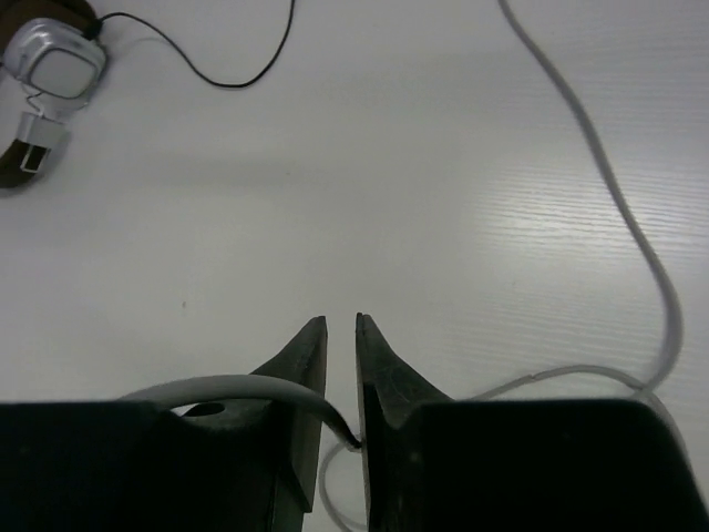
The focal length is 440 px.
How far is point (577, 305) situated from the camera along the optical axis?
25.9cm

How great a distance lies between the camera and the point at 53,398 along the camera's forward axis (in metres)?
0.378

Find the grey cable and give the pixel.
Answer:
(278, 390)

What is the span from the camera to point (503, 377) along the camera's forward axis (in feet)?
0.874

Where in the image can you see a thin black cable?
(229, 85)

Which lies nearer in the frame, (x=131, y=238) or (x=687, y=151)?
(x=687, y=151)

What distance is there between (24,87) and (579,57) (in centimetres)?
44.8

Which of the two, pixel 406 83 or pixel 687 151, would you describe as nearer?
pixel 687 151

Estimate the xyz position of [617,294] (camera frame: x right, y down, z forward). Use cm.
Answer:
(15.3, 1.5, 25.3)

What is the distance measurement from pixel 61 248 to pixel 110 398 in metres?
0.149

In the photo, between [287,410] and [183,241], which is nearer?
[287,410]

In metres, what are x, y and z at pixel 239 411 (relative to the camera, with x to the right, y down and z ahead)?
(-0.019, 0.023, 0.071)

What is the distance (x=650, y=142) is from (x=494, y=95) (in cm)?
9.9

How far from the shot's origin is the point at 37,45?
35.5 centimetres

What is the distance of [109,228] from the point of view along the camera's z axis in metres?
0.385

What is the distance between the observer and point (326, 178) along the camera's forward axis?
0.324 m

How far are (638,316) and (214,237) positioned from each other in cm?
29.7

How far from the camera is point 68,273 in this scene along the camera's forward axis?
0.393 m

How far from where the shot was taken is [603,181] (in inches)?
10.42
